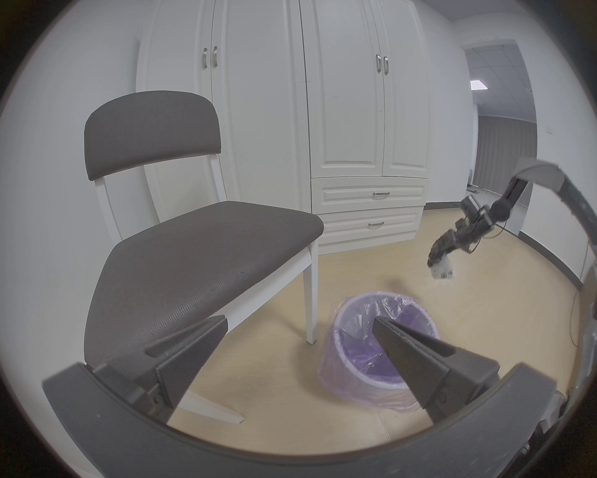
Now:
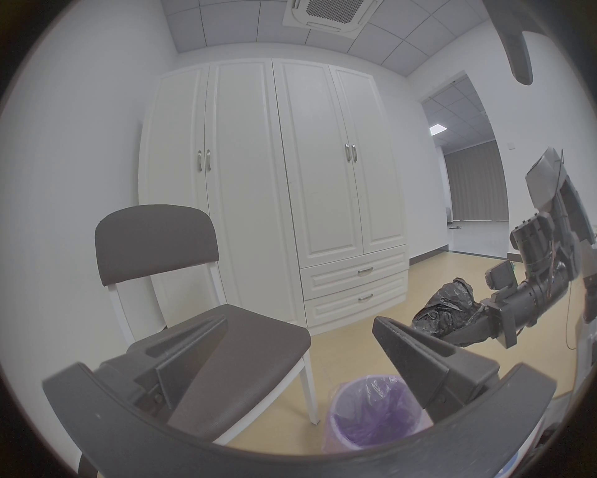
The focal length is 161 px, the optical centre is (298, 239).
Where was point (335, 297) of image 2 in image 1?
[345, 216]
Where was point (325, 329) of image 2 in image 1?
[330, 250]
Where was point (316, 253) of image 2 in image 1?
[331, 163]
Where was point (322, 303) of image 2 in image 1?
[330, 221]
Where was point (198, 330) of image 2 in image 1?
on the gripper
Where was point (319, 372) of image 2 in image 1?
[320, 291]
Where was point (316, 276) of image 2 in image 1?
[327, 190]
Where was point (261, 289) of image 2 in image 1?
[267, 197]
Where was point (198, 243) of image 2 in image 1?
[198, 129]
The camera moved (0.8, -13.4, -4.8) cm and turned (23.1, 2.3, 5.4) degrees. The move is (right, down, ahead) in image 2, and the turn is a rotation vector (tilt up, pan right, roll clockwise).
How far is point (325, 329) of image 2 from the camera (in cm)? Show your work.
In image 1: (330, 250)
Lens distortion: too large to triangulate
Depth by eye: about 91.4 cm
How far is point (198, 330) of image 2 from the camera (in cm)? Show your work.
In image 1: it moves with the camera, so can't triangulate
Depth by eye: about 6.7 cm
